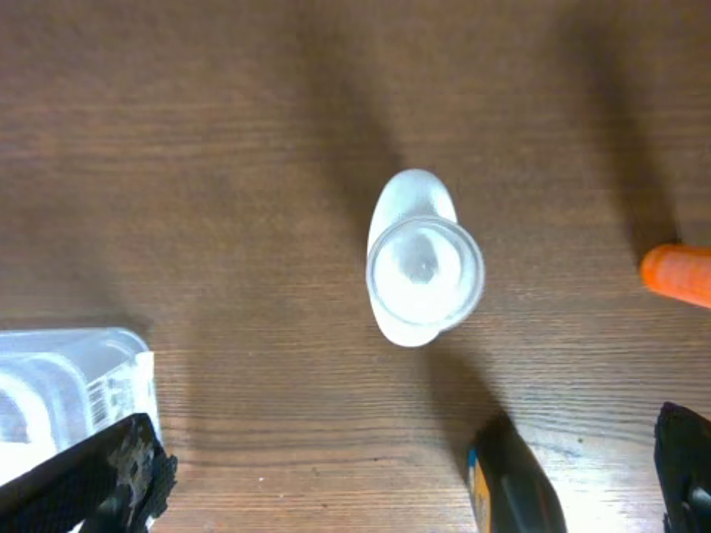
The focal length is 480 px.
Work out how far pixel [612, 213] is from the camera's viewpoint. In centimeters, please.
25 cm
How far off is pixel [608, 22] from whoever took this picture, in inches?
9 in
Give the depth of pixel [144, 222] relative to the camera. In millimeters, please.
266 mm
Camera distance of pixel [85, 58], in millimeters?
259 mm
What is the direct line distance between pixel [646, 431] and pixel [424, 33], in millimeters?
252 mm
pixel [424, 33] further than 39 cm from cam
No
